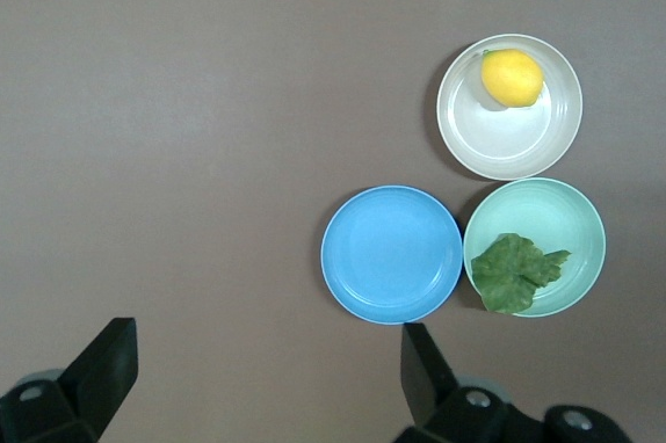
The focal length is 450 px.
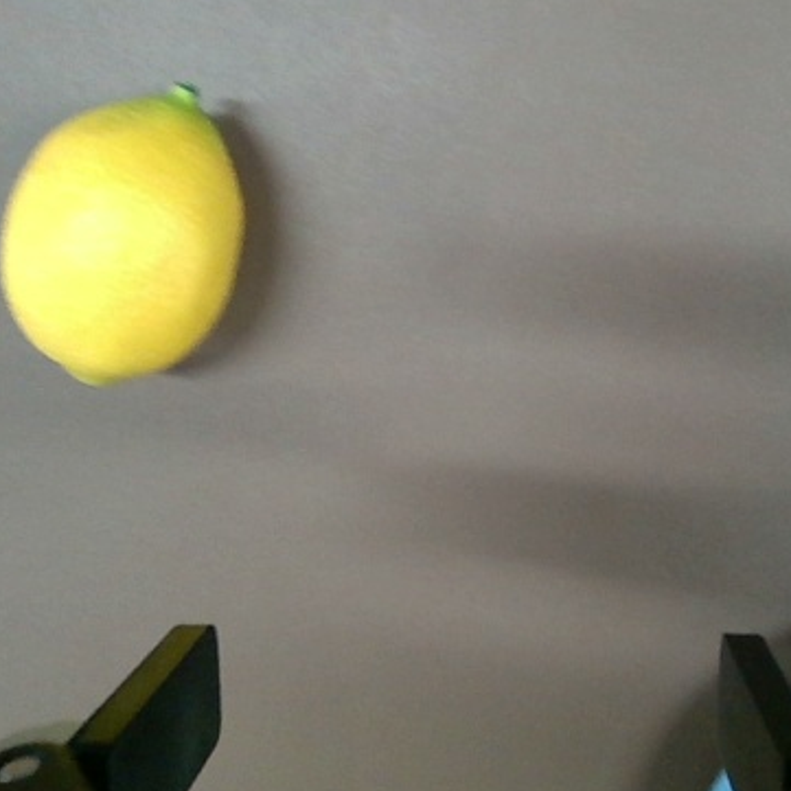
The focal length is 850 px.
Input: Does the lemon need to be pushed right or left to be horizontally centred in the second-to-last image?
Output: left
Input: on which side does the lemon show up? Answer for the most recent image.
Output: left
